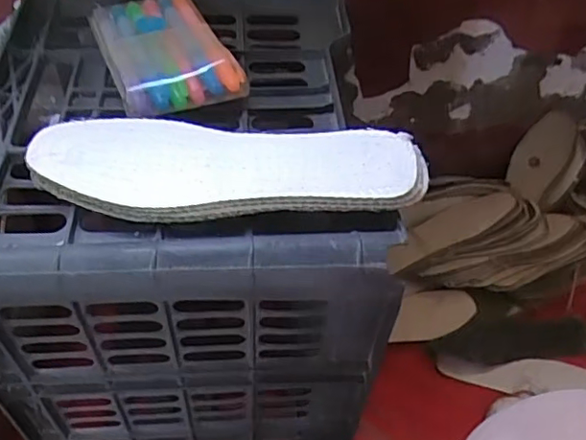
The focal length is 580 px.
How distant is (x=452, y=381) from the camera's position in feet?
2.551

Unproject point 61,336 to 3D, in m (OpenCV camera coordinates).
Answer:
(-0.150, 0.076, 0.360)

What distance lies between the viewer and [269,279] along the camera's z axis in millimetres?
316

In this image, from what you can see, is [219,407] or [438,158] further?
[438,158]

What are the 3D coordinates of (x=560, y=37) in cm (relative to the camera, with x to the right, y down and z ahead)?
(34.2, -23.3, 79.2)

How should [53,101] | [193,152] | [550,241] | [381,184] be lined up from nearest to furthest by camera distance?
1. [381,184]
2. [193,152]
3. [53,101]
4. [550,241]

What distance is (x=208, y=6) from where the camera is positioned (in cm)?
50.5

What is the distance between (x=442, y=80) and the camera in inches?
31.75

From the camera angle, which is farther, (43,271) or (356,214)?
(356,214)

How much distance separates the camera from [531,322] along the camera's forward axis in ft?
2.777

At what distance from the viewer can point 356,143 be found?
0.354 m

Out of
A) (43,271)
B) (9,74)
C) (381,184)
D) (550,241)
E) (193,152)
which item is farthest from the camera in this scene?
(550,241)

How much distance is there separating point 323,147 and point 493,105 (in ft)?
1.889

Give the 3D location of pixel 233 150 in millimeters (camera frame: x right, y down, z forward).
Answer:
(-38, -44, 367)

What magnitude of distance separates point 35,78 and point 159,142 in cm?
14.0

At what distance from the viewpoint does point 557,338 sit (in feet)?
2.756

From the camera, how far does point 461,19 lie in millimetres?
744

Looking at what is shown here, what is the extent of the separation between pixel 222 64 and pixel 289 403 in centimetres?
27.0

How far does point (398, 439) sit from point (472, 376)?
153 mm

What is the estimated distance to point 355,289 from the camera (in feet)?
1.059

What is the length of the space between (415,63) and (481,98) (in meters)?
0.125

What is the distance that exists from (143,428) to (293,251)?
0.848 ft

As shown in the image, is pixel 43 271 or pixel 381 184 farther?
pixel 381 184
